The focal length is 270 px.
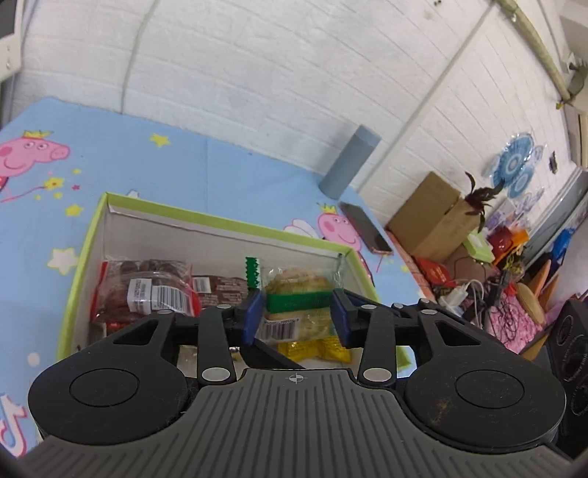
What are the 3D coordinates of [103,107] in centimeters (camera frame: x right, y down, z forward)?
(-41.1, -25.7, 42.2)

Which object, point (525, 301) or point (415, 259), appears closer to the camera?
point (415, 259)

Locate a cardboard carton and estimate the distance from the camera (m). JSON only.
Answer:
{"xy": [430, 217], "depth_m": 0.816}

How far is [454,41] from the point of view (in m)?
0.513

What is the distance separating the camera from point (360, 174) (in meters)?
0.768

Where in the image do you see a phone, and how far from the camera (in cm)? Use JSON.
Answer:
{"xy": [368, 228], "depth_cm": 62.0}

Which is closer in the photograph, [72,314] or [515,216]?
[72,314]

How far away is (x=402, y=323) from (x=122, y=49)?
602mm

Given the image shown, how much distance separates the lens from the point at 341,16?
43.7 cm

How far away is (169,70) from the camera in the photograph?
428 millimetres

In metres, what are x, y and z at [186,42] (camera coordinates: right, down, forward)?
(-0.217, -0.360, 0.400)

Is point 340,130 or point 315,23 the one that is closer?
point 315,23

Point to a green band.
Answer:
(298,302)

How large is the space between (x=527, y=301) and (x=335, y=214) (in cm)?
181.7

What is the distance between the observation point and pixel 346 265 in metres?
0.334

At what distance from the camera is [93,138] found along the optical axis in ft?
1.156

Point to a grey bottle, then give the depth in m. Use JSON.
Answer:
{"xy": [349, 162], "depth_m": 0.609}

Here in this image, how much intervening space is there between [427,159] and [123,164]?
0.823m

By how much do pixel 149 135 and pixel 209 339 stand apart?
505 millimetres

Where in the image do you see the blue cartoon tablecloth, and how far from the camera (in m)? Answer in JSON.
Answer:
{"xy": [184, 166], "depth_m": 0.438}

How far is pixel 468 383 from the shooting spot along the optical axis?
51 mm

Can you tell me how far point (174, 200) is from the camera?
0.365 m
